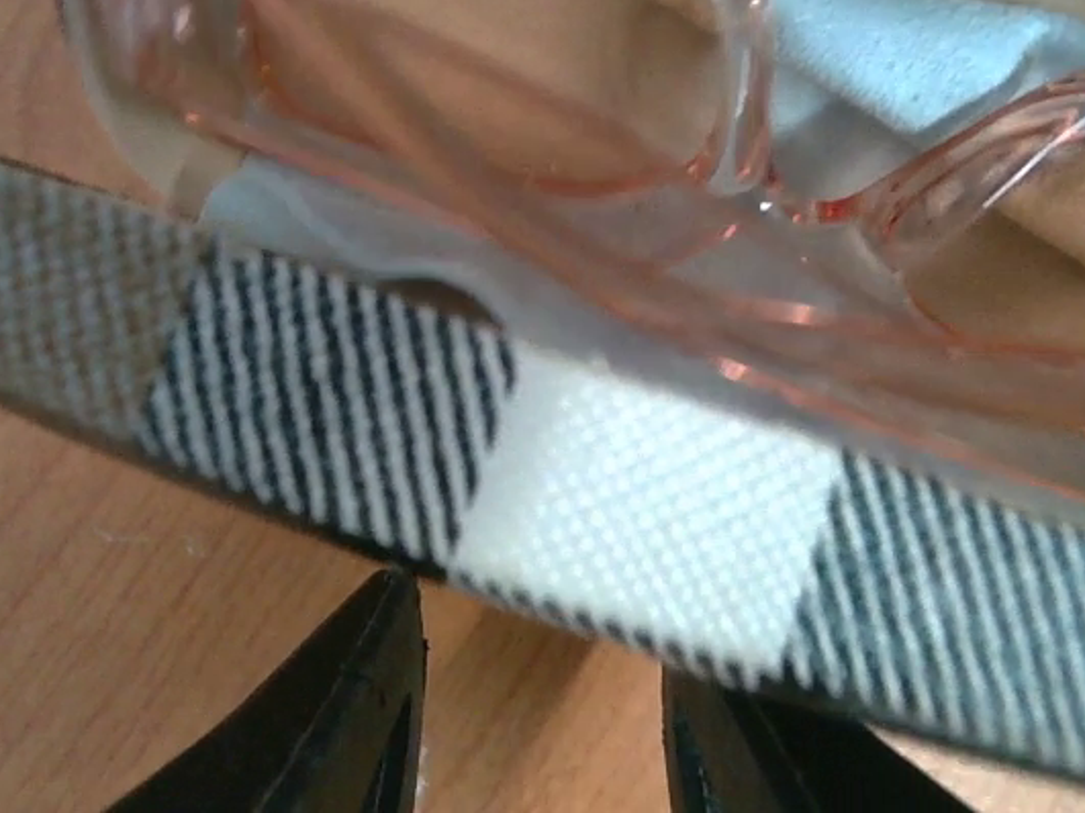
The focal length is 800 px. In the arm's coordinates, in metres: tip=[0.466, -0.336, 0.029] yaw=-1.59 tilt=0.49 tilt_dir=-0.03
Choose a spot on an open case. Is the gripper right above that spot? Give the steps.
Open case: pixel (663, 528)
Where the gripper would land: (543, 588)
Error right in the image ~ 0.008 m
Error up in the image ~ 0.019 m
Image right, in the arm's axes = (cos(yaw), sin(yaw)) = (cos(-1.59), sin(-1.59)) = (-0.019, -1.000)
Image up, in the arm's axes = (-sin(yaw), cos(yaw)) = (1.000, -0.019)
Move = error right * image right + error up * image up = 0.008 * (-0.019, -1.000) + 0.019 * (1.000, -0.019) = (0.019, -0.008) m
New position = tip + move = (0.466, -0.336) + (0.019, -0.008) = (0.485, -0.344) m
Distance to move = sqrt(0.019**2 + (-0.008)**2) = 0.021 m
Lined up (within 0.02 m)? 0.021 >= 0.02, so no
